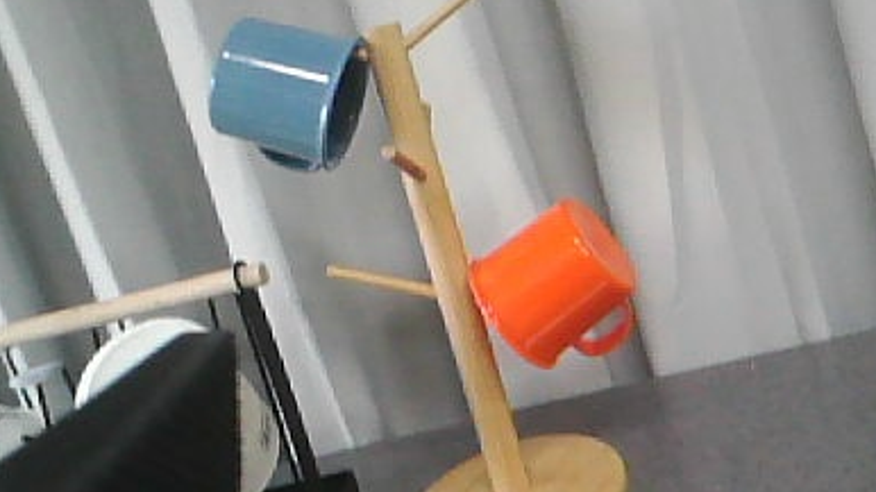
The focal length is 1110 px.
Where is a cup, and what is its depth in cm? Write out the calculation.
Pixel: (289, 85)
Edges: (211, 80), (360, 110)
Apparent size = sqrt((360 - 211)^2 + (110 - 80)^2) = 152 px
Actual size ≈ 8.0 cm
Distance from the camera = focal length * actual size / apparent size = 1110 * 8.0 / 152 = 58.4 cm
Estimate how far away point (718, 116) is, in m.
0.731
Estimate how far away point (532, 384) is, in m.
0.788
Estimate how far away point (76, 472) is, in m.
0.083
